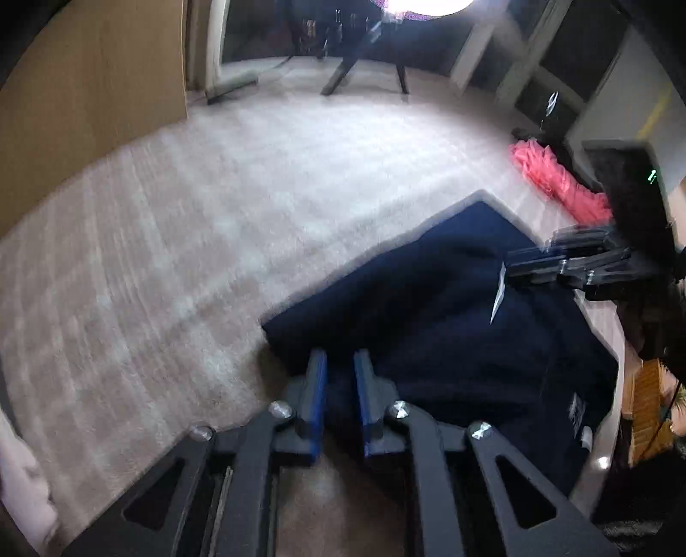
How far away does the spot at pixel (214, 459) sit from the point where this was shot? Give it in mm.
Roughly 58 mm.
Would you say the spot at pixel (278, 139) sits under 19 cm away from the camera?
No.
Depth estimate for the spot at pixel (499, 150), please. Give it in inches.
Roughly 18.3 in.
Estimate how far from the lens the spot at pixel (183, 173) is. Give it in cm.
Roughly 20.2 cm.
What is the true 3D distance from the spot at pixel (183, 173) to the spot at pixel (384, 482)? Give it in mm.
Roughly 307 mm.
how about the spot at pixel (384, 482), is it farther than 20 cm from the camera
No.
